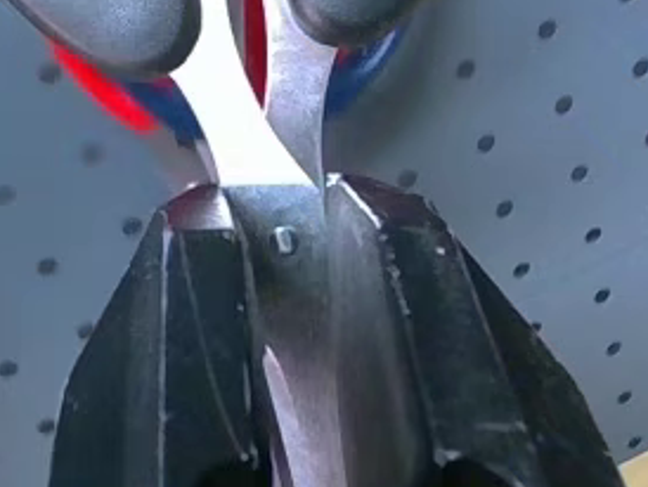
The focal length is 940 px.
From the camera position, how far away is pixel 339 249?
0.101 meters

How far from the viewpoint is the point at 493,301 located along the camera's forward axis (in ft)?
0.266

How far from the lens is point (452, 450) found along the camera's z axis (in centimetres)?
6.8

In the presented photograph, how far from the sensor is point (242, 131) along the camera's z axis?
0.104 metres

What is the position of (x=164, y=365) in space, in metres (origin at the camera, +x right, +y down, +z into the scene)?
(-0.012, 0.009, 0.070)

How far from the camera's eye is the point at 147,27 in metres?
0.100

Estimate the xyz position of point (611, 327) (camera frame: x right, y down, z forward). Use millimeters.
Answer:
(91, 26, 318)

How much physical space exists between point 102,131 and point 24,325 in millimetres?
62

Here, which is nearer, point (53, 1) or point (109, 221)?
point (53, 1)

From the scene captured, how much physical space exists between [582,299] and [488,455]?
24.9 cm

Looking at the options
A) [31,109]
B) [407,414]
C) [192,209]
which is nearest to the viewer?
[407,414]

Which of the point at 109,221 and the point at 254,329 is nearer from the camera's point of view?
the point at 254,329

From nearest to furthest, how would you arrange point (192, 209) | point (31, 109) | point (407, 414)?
point (407, 414)
point (192, 209)
point (31, 109)

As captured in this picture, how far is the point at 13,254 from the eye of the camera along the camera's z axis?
0.240 meters

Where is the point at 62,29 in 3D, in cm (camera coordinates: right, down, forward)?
(-2.9, -2.4, 10.0)

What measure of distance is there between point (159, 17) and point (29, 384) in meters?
0.187

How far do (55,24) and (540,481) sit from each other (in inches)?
2.67

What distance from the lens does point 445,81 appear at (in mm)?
251

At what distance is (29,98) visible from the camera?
0.218 meters

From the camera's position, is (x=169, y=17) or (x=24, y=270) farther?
(x=24, y=270)

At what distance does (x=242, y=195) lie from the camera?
0.340ft
